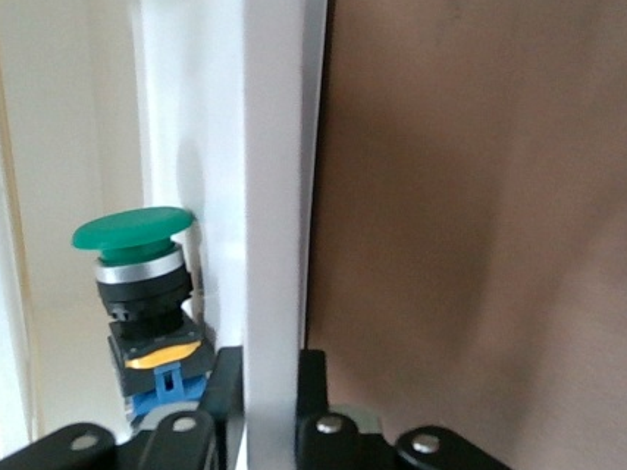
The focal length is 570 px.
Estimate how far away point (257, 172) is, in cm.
12.2
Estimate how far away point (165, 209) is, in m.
0.23
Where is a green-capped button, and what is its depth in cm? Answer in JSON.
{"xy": [134, 235], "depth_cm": 20.6}
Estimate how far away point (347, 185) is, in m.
0.27
